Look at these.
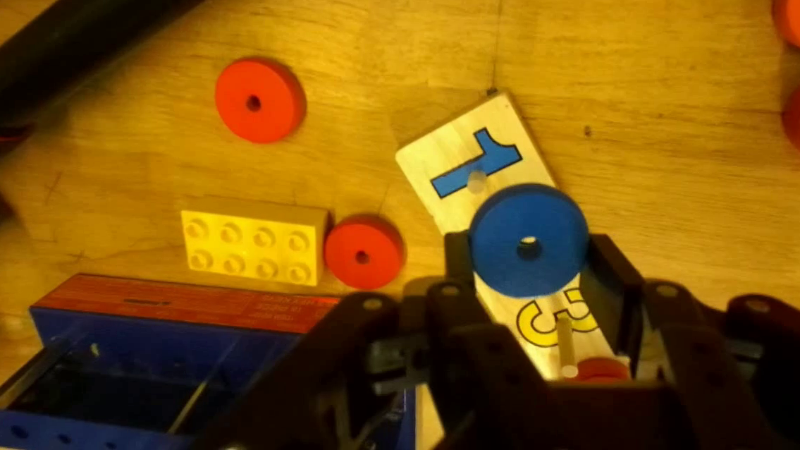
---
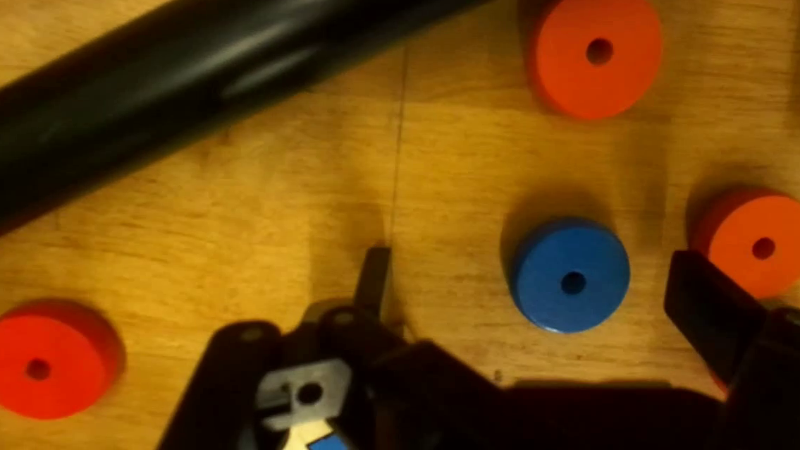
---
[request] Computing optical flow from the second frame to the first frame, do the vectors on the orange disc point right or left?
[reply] Left
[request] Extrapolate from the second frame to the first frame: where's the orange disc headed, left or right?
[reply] Left
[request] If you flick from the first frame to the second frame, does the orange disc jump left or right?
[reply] Right
